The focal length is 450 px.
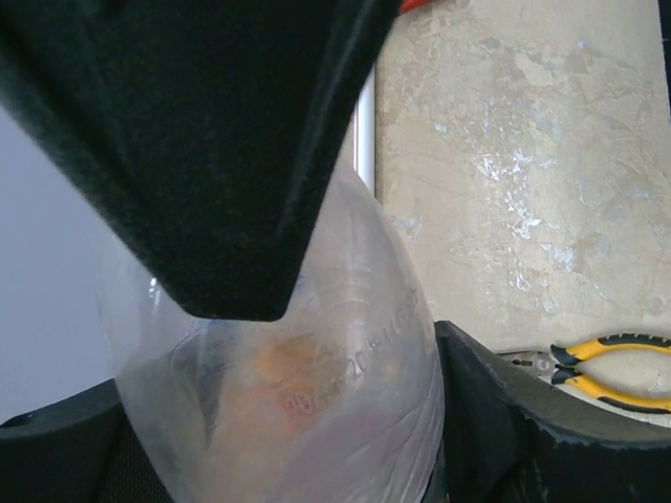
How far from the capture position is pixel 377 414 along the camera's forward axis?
0.108 meters

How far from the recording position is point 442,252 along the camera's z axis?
0.471m

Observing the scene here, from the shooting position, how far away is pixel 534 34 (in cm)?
42.7

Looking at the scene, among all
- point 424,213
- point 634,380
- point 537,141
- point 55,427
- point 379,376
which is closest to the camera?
point 55,427

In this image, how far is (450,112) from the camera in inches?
18.96

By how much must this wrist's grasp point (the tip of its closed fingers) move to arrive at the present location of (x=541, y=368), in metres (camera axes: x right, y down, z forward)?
(0.180, 0.076, 0.235)

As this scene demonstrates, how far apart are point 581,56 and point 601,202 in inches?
5.38

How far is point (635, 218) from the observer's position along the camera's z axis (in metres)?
0.354

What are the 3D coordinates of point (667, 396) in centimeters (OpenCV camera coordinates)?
(25.0, 10.9, 32.6)

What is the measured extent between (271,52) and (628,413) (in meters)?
0.406

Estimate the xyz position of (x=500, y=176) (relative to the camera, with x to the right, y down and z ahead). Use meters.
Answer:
(0.162, -0.073, 0.436)

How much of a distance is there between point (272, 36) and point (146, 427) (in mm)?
74

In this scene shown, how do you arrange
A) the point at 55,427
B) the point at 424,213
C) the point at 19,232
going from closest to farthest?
the point at 55,427, the point at 424,213, the point at 19,232

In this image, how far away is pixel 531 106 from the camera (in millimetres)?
422

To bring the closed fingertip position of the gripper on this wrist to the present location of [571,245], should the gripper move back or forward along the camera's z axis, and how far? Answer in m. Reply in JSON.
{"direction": "forward", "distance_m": 0.237}

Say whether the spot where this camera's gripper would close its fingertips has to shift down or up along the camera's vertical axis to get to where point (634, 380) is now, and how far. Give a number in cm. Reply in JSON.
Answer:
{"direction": "down", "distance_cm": 7.7}

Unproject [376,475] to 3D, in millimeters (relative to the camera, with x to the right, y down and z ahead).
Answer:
(10, 52, 105)

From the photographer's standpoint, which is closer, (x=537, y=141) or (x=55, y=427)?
(x=55, y=427)

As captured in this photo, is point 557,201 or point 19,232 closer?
point 557,201

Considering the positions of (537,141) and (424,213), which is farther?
(424,213)

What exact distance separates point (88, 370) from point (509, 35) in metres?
0.702

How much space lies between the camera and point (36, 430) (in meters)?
0.067

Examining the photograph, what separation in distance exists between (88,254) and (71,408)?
0.687m

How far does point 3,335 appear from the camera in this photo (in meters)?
0.604

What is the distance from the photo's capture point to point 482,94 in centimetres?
45.8

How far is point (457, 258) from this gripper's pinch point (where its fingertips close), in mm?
336

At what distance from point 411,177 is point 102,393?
45.3cm
